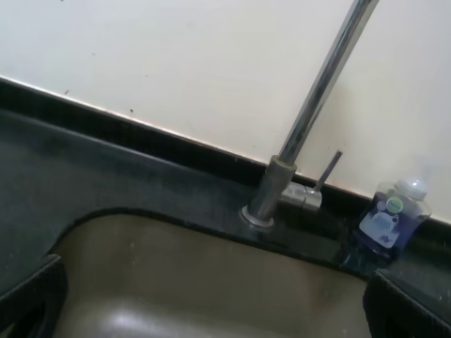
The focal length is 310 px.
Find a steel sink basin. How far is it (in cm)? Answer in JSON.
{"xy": [167, 282], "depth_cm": 40.5}
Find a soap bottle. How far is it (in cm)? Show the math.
Position in the image: (397, 211)
Opposite edges: (367, 248), (419, 180)
Span in pixels = √((419 − 367)² + (248 − 180)²) = 86 px
Actual span ≈ 12.3 cm
Distance from the camera = focal length × actual span / span in pixels = 310 × 12.3 / 86 = 44.3 cm
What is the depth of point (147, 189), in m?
0.408
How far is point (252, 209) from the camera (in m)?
0.427
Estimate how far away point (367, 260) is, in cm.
43.4
